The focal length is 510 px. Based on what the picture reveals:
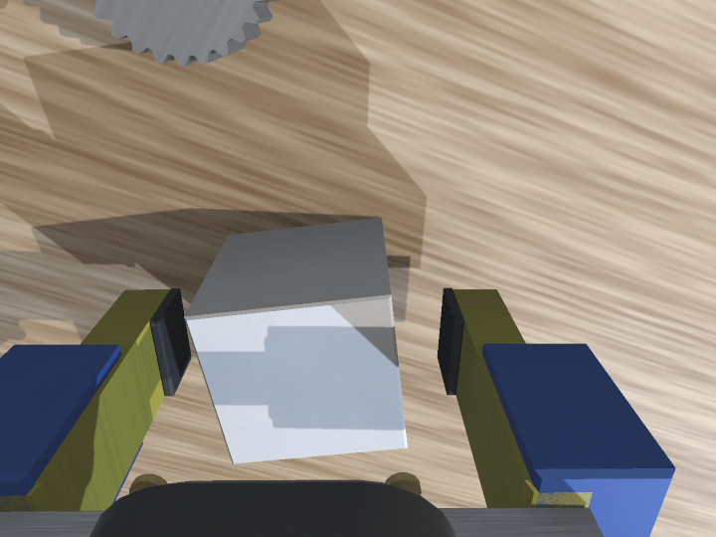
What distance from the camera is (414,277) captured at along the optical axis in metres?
0.152

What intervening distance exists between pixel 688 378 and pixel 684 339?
0.017 m

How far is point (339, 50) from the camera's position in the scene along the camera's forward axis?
123mm

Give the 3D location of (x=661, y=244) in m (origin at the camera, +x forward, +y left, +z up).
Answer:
(0.147, -0.087, 0.007)

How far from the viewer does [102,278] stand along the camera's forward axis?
152 millimetres

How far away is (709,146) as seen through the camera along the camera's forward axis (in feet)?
0.440

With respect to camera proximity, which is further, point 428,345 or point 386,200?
point 428,345

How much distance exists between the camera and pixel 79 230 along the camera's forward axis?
0.144 metres

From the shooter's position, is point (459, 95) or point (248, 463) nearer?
point (459, 95)

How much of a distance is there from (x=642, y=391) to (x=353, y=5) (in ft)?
0.494

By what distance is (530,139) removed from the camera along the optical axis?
0.133 metres

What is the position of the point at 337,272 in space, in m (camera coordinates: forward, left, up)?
(0.116, 0.005, -0.001)

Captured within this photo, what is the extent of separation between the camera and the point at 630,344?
0.163 m

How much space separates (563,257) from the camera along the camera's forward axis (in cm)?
14.9

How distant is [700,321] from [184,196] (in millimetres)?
159

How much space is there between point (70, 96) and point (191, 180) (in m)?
0.035

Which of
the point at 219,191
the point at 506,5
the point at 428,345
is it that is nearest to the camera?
the point at 506,5

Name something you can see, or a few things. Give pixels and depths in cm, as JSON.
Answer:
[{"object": "block", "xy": [300, 342], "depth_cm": 10.9}]
